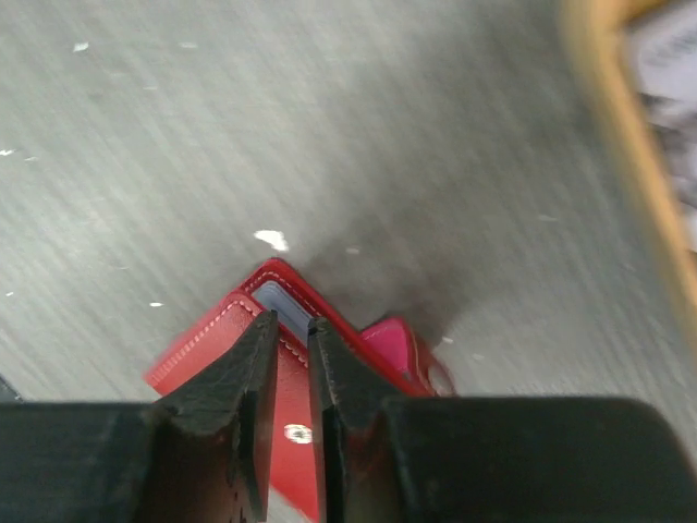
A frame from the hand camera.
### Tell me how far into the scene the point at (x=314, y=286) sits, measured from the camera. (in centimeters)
About 16.2 cm

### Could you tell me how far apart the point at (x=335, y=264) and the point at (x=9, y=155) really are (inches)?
About 5.0 in

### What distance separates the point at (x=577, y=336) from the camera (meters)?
About 0.152 m

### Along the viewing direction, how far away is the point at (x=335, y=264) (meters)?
About 0.156 m

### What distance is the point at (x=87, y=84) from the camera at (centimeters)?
About 14.1 cm

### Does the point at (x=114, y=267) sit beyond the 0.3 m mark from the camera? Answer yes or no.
No

